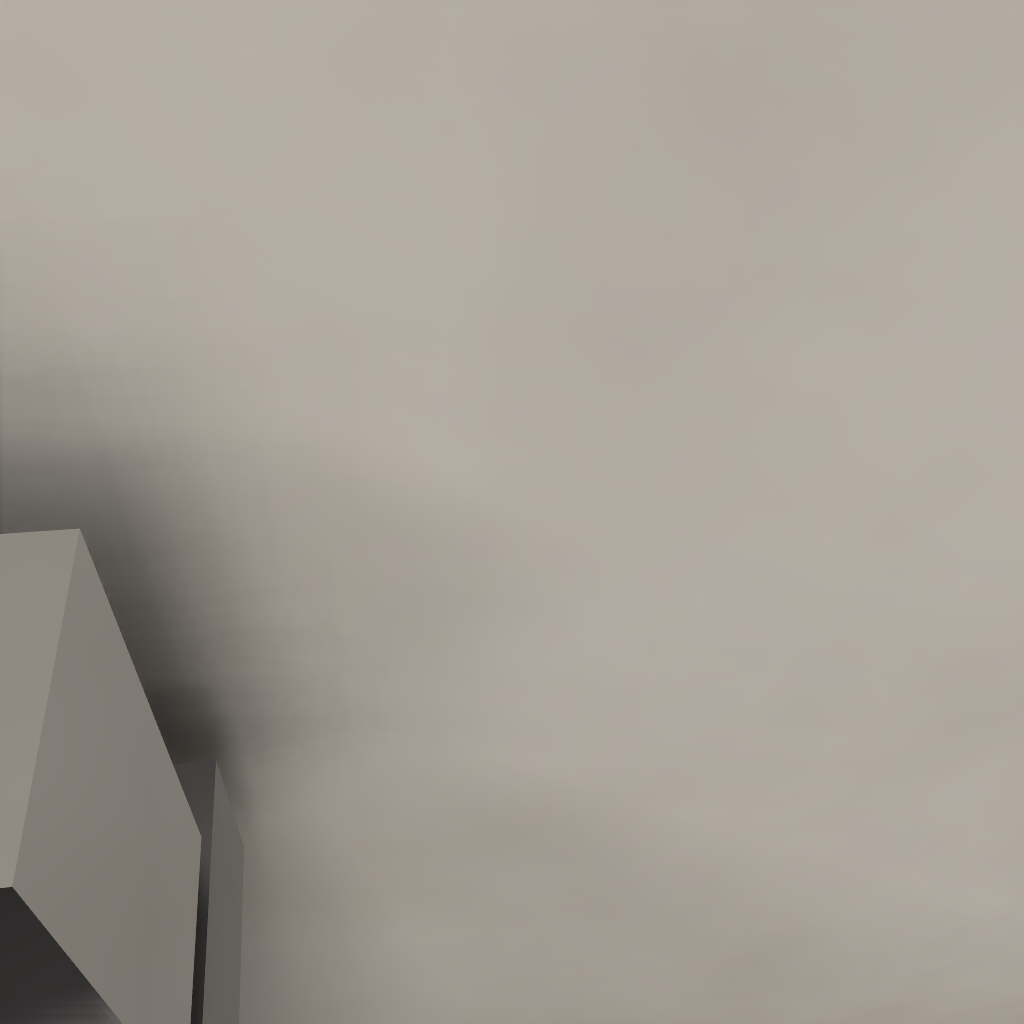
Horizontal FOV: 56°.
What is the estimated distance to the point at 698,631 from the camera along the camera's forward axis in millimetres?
216

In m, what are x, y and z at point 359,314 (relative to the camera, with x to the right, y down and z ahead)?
(-0.022, -0.029, 0.139)

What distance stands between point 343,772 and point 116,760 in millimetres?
128

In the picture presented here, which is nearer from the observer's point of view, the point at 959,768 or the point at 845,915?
the point at 959,768

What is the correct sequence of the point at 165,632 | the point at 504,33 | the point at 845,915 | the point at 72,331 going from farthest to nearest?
1. the point at 845,915
2. the point at 165,632
3. the point at 72,331
4. the point at 504,33

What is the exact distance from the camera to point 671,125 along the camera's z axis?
125 mm

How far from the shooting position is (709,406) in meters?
0.164

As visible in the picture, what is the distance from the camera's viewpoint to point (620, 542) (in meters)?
0.188

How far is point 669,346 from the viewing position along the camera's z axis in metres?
0.153

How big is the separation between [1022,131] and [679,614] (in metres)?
0.112

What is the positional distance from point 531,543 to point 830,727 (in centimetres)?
12.6

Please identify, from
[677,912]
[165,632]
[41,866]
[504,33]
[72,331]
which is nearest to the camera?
[41,866]

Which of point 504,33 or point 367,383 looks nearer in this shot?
point 504,33

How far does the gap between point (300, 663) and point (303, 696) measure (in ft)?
0.042

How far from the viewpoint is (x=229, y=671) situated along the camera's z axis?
19.9 centimetres

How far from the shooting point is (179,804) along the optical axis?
149 millimetres

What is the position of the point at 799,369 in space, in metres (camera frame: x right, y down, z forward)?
(0.048, -0.024, 0.161)

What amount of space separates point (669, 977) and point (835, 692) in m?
0.230

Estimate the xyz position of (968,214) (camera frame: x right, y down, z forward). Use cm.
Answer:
(6.8, -4.4, 14.3)

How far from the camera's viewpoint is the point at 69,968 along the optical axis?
0.095 meters

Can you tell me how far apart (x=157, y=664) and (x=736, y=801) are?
0.584ft

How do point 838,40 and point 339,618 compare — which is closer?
point 838,40

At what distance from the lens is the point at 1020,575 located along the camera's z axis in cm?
22.0
